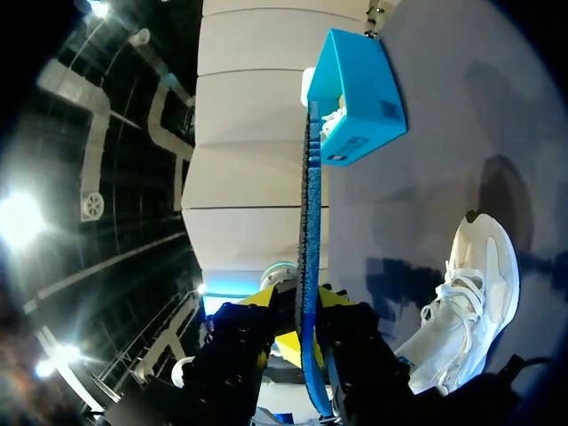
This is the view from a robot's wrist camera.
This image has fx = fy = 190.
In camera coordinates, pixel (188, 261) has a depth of 623.5 cm.
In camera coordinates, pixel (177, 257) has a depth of 579.2 cm.
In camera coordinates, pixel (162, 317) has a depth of 481.3 cm.
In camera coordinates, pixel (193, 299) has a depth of 640.1 cm.
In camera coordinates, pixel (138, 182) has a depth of 415.9 cm.
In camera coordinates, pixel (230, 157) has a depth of 168.6 cm.
